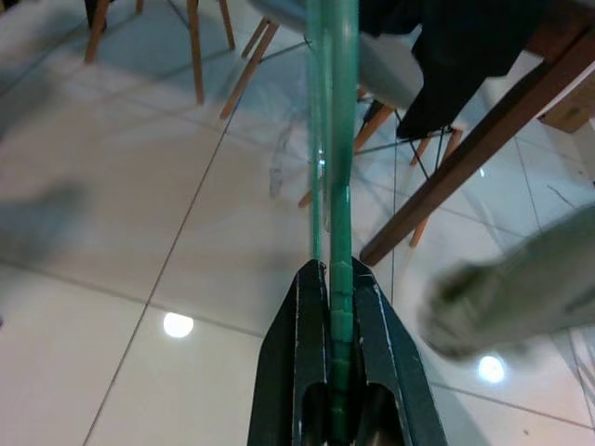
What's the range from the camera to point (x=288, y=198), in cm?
approx. 110.1cm

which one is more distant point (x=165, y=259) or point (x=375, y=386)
point (x=165, y=259)

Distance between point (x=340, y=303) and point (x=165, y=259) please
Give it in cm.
approx. 91.6cm

